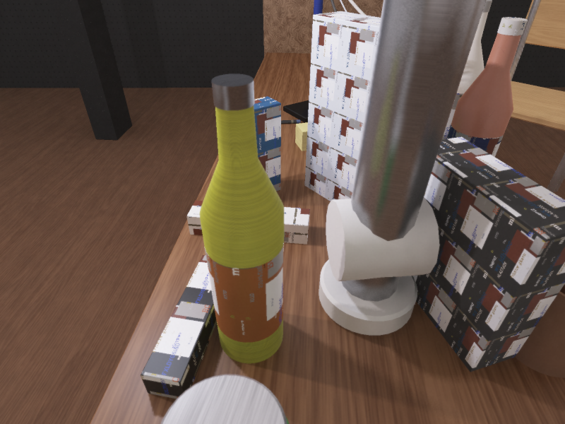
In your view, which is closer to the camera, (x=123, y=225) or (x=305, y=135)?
(x=305, y=135)

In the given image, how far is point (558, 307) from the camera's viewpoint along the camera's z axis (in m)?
0.356

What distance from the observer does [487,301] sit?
0.358 m

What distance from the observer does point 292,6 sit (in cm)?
144.6

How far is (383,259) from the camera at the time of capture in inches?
15.04

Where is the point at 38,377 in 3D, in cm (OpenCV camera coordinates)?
(-69.4, 46.9, 103.6)

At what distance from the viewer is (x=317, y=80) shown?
0.576 meters

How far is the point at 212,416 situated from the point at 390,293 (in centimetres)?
27.5

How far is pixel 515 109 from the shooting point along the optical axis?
4.825 ft

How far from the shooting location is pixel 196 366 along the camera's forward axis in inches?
15.58

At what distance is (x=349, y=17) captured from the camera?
514 millimetres

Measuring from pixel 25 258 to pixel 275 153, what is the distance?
1.291 metres

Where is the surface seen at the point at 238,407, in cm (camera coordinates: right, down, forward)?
(-2.8, 12.5, 23.2)

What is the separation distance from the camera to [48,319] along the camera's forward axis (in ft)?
3.919

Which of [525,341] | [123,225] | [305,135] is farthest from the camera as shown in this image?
[123,225]

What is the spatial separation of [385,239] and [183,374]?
245 millimetres

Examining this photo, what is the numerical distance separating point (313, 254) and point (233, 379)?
32.1 cm

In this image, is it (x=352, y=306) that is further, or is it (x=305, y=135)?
(x=305, y=135)

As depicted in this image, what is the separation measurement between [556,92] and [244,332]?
1.904 metres

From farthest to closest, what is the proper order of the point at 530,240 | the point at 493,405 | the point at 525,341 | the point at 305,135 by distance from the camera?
the point at 305,135 > the point at 525,341 > the point at 493,405 > the point at 530,240

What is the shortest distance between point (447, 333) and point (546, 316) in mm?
101

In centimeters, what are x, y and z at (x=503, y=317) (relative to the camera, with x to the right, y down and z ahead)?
(21.1, 10.0, 34.6)
